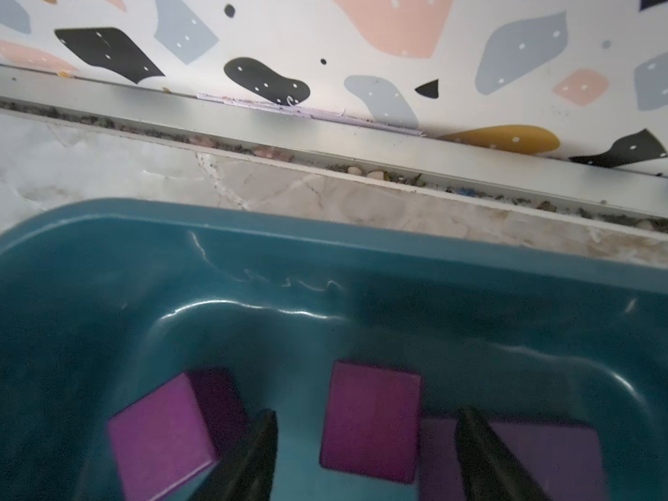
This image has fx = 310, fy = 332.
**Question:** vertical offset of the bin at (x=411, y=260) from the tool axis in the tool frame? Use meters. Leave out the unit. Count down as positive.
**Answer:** -0.050

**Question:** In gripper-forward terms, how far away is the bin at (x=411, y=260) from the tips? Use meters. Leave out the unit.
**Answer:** 0.007

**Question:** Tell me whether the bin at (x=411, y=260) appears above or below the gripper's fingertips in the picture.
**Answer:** above

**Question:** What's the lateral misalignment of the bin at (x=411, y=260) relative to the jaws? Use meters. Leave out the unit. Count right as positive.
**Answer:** 0.010

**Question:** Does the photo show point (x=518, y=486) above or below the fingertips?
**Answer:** below

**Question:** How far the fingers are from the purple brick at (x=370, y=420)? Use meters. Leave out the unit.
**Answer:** 0.003

